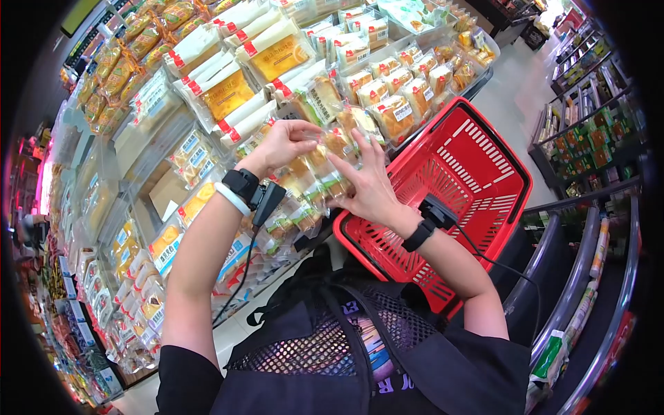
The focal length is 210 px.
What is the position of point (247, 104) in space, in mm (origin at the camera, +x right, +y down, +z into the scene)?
(-166, -194, 364)

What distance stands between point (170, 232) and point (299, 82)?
407mm

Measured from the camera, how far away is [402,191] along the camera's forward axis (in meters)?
0.629

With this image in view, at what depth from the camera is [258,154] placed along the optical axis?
0.919 feet

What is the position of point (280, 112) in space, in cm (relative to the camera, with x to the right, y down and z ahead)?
(-10.7, -19.1, 41.4)

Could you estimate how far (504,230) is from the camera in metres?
0.376

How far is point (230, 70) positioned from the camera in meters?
0.313

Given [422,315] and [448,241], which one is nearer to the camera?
[448,241]

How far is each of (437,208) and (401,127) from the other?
225mm

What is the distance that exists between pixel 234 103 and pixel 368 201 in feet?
1.052

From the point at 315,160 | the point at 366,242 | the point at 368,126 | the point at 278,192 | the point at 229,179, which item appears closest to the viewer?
the point at 229,179

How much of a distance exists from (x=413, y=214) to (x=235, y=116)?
1.212 feet

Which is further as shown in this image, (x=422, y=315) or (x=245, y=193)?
(x=422, y=315)

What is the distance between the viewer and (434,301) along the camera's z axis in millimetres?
407

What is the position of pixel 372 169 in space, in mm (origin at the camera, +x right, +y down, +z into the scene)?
(65, -54, 332)

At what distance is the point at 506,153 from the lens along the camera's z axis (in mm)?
400

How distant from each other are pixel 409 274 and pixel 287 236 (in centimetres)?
42.5

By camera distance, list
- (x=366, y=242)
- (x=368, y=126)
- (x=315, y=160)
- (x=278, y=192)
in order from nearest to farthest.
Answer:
(x=278, y=192) → (x=315, y=160) → (x=368, y=126) → (x=366, y=242)

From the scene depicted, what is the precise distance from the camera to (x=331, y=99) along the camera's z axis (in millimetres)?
408

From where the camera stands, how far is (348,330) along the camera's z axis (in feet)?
0.714

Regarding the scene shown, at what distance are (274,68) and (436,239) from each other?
43.2cm

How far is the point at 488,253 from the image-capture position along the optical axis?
1.228ft
